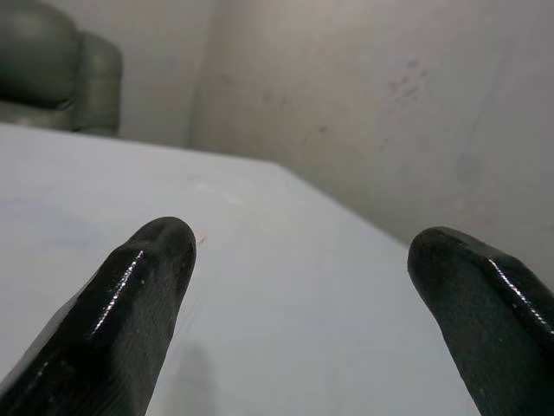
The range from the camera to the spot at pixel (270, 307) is 30.8 centimeters.
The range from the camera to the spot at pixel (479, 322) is 7.3 centimeters.
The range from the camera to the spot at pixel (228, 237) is 41.4 centimeters.
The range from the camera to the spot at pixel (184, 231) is 9.6 centimeters.
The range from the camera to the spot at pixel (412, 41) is 79.6 centimeters.
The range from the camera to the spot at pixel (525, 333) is 6.2 centimeters.
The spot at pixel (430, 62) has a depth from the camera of 78.4 centimeters.
